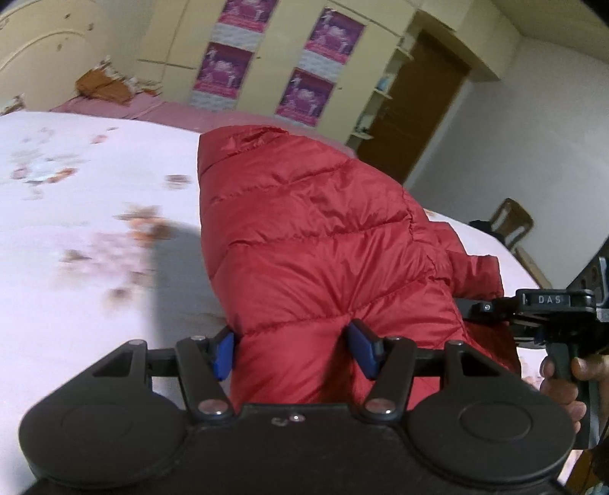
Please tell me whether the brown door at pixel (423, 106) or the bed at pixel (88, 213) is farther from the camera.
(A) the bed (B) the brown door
B

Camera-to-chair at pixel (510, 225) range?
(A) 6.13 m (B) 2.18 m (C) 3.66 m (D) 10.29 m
B

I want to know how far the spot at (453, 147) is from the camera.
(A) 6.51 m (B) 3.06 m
B

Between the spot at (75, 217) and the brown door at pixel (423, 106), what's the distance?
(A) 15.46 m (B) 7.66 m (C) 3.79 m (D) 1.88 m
C

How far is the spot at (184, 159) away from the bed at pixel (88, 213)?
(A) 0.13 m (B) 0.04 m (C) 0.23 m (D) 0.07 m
C

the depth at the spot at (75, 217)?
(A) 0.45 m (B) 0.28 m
B

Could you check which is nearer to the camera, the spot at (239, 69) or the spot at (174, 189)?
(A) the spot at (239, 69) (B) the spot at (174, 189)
B

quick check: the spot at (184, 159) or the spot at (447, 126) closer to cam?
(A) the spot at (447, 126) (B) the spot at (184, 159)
B

